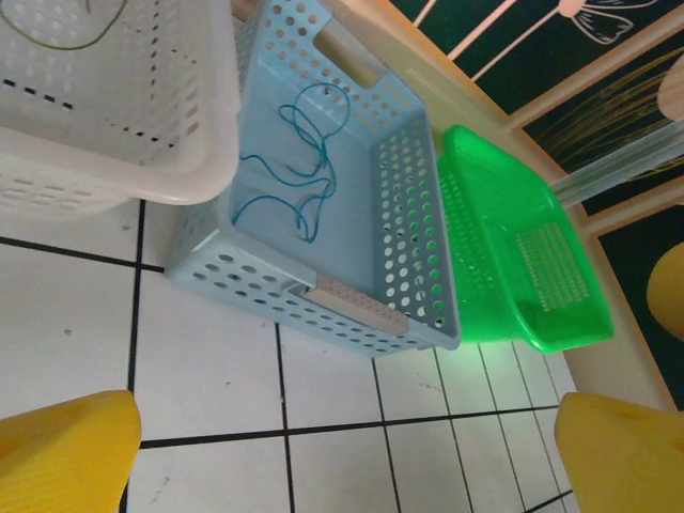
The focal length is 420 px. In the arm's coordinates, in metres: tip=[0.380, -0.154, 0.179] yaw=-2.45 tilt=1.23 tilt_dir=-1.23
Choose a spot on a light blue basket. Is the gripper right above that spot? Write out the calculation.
Light blue basket: at (402, 283)
Where the gripper would land: (87, 487)
Error right in the picture ≈ 0.194 m
Error up in the picture ≈ 0.177 m
Picture right, in the arm's axes = (cos(yaw), sin(yaw)) = (cos(-2.45), sin(-2.45)) = (-0.770, -0.638)
Picture up, in the arm's axes = (-sin(yaw), cos(yaw)) = (0.638, -0.770)
Move = error right · picture right + error up · picture up = 0.194 · (-0.770, -0.638) + 0.177 · (0.638, -0.770) = (-0.036, -0.260) m
New position = tip + move = (0.380, -0.154) + (-0.036, -0.260) = (0.344, -0.414) m
Distance to move = √((-0.036)² + (-0.260)²) = 0.262 m
Lined up (within 0.02 m)? 0.262 ≥ 0.02, so no
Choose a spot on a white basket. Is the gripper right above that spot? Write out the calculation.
White basket: at (126, 117)
Where the gripper would land: (87, 487)
Error right in the picture ≈ -0.053 m (measured in the arm's xy plane; from this camera angle, the point appears right of the landing spot)
Error up in the picture ≈ 0.180 m
Picture right, in the arm's axes = (cos(yaw), sin(yaw)) = (cos(-2.45), sin(-2.45)) = (-0.770, -0.638)
Picture up, in the arm's axes = (-sin(yaw), cos(yaw)) = (0.638, -0.770)
Move = error right · picture right + error up · picture up = -0.053 · (-0.770, -0.638) + 0.180 · (0.638, -0.770) = (0.156, -0.105) m
New position = tip + move = (0.380, -0.154) + (0.156, -0.105) = (0.536, -0.259) m
Distance to move = √(0.156² + (-0.105)²) = 0.188 m
Lined up (within 0.02 m)? 0.188 ≥ 0.02, so no
